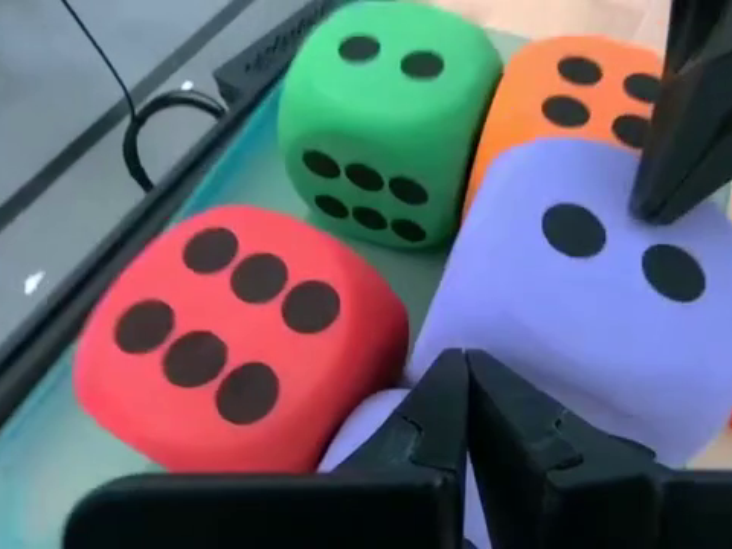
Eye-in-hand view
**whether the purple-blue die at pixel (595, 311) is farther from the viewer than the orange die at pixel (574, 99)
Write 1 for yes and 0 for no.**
0

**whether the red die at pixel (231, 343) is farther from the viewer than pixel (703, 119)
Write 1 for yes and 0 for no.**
1

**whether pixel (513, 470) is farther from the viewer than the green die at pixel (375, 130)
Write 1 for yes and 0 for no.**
0

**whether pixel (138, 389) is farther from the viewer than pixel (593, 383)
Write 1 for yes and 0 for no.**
1

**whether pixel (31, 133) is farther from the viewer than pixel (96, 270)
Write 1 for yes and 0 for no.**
1

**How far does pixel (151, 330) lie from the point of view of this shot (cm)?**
13.2

